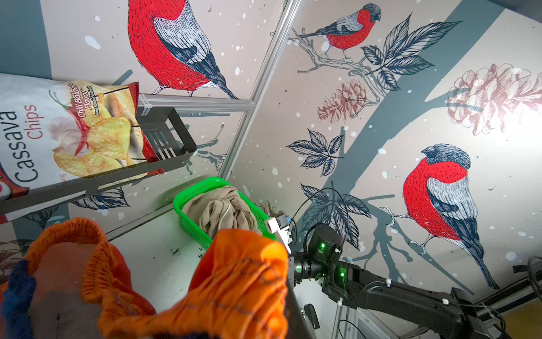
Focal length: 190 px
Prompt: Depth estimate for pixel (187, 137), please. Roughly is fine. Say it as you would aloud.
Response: Forty-six centimetres.

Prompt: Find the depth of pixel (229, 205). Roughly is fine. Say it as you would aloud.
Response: Seventy centimetres.

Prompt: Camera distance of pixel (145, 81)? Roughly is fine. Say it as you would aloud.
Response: Forty-four centimetres.

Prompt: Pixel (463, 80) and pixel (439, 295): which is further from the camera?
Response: Pixel (463, 80).

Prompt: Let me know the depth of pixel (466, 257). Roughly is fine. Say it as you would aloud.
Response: Sixty centimetres.

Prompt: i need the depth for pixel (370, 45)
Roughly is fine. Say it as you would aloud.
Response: Fifty-seven centimetres.

